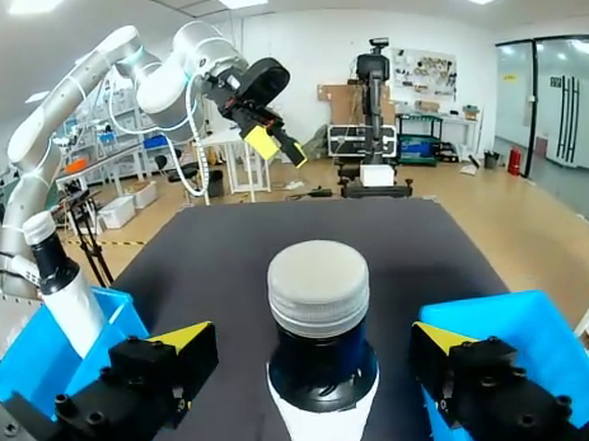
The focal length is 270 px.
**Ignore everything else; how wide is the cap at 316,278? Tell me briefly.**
About 0.04 meters, judging by the image.

